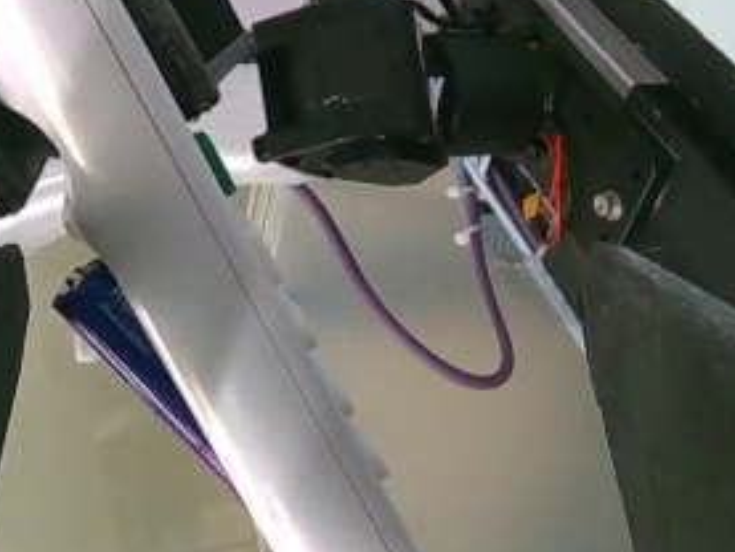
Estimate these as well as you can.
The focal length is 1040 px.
Along the camera's viewing axis, the spot at pixel (542, 112) is 20 inches out.
In the depth comparison of the spot at pixel (57, 96) and the spot at pixel (383, 3), the closer one is the spot at pixel (57, 96).
Looking through the camera, the spot at pixel (712, 248) is about 17 inches away.
From the viewpoint of this photo, the spot at pixel (550, 147) is 20 inches away.
Comparing the spot at pixel (65, 65) and the spot at pixel (240, 126), the more distant object is the spot at pixel (240, 126).
